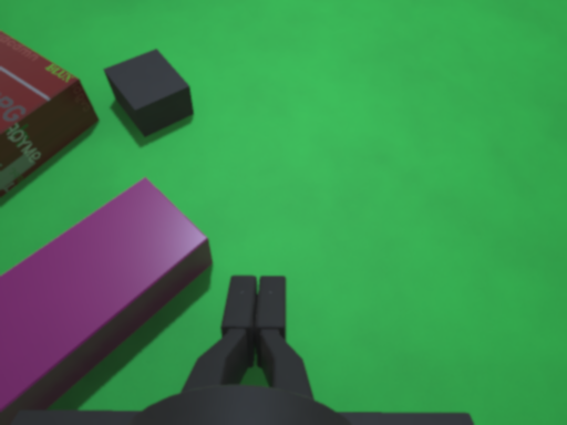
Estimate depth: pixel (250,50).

25 cm

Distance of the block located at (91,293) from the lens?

13 cm

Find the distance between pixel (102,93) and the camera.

22 cm

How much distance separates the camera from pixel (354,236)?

19 cm

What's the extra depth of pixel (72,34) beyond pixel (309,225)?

5 cm

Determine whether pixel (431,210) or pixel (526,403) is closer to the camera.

pixel (526,403)

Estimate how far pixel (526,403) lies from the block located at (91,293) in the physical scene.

19 cm

